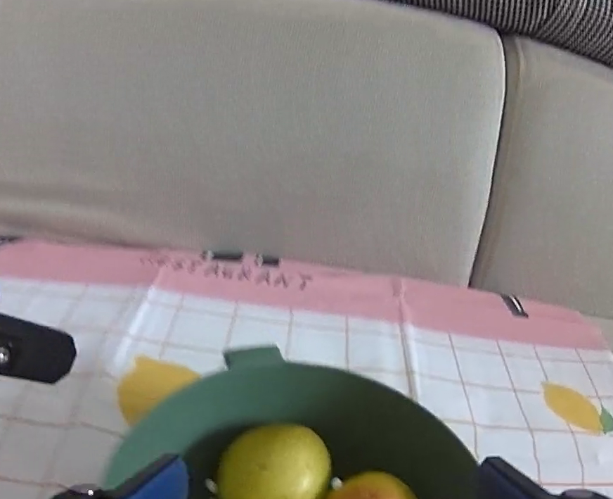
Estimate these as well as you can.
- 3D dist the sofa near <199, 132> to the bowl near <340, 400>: 36 cm
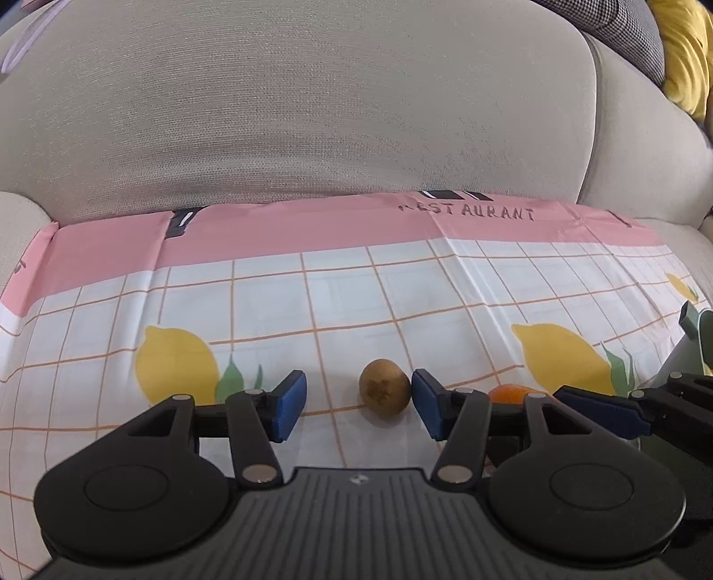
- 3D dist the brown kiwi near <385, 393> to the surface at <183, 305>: 14 cm
